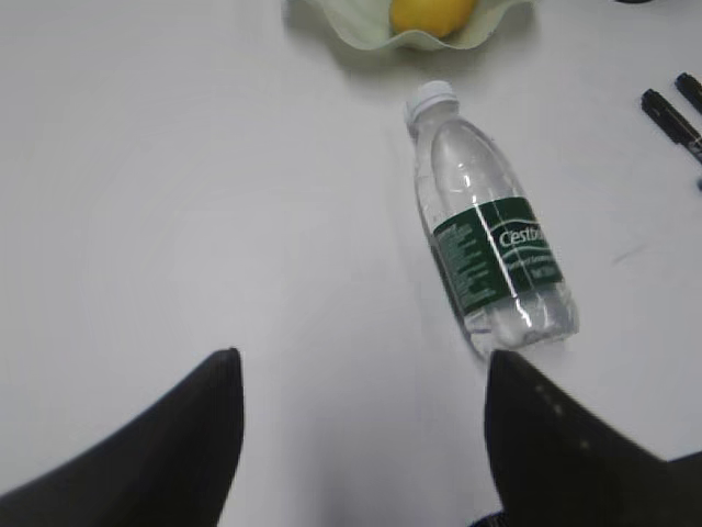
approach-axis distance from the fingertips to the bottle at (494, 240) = 7.1 in
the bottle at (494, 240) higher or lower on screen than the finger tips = Higher
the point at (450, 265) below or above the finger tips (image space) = Above
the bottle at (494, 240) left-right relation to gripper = Right
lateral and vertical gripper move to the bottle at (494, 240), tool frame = 3.0 in to the right, 1.1 in down
